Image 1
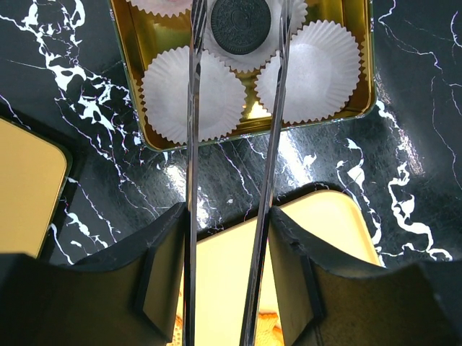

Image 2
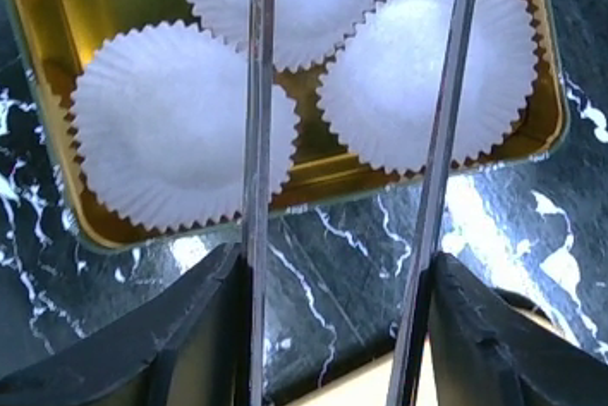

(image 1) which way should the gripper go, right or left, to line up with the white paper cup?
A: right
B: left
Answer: A
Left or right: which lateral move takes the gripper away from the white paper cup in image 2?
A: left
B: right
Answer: B
